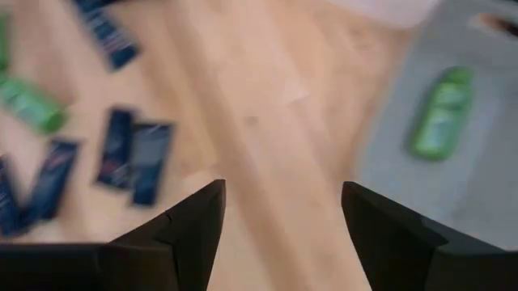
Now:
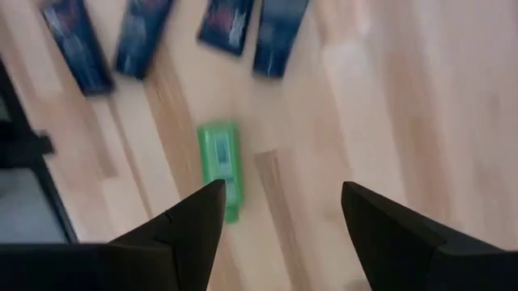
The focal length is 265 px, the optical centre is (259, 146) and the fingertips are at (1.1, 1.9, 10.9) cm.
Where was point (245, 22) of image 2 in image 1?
[126, 169]
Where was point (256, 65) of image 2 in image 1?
[135, 196]
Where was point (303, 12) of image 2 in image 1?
[162, 158]
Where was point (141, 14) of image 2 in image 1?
[49, 172]
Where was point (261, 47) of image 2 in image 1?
[137, 184]
